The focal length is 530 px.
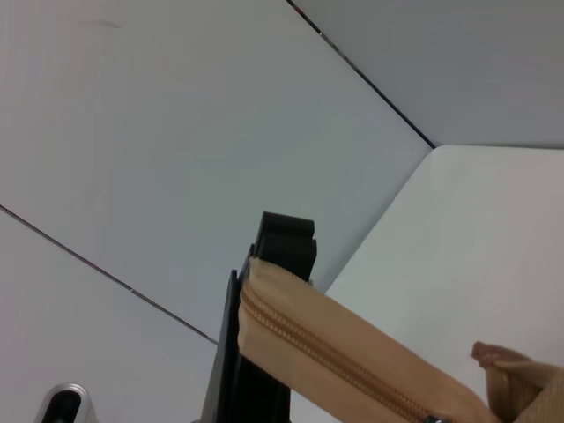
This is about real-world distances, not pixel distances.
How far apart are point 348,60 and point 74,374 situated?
532 millimetres

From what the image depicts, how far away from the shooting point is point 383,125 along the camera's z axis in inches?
29.05

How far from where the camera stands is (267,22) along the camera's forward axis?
66.5 cm

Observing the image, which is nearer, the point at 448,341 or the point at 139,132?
the point at 448,341

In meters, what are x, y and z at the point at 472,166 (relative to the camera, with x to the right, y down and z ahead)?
(0.224, -0.057, 0.649)

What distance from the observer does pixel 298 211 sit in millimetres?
726

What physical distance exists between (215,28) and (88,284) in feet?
1.141

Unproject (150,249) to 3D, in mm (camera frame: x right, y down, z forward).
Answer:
(-174, 47, 676)

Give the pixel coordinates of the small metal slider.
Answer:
(434, 420)

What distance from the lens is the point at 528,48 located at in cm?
45.8

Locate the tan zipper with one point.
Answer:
(336,352)

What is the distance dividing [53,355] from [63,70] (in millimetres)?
343

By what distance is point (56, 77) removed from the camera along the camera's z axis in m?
0.602

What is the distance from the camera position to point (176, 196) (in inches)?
26.48

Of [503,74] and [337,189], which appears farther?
[337,189]

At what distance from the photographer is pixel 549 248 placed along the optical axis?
1.591ft

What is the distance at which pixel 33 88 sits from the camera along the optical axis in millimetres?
597

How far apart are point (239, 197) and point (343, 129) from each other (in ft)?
0.553

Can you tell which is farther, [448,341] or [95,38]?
[95,38]
